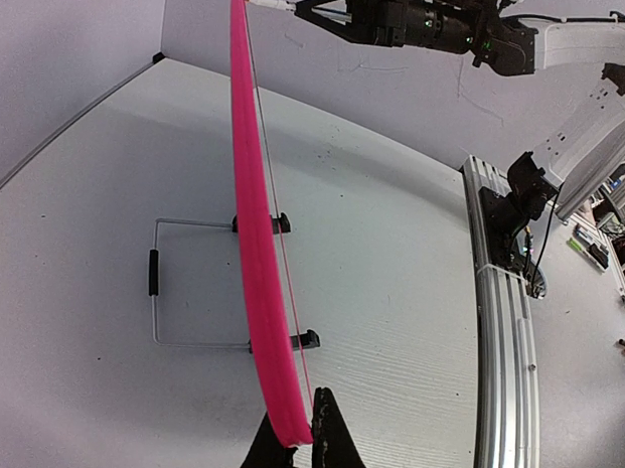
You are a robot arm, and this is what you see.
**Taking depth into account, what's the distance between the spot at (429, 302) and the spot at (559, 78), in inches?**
~21.0 inches

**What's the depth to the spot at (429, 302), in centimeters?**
~44.6 centimeters

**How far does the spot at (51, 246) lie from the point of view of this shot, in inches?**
~12.9 inches

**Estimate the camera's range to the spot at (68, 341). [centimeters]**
~27.5 centimeters

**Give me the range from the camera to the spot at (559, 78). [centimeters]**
~51.9 centimeters

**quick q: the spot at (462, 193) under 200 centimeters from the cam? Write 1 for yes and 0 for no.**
1

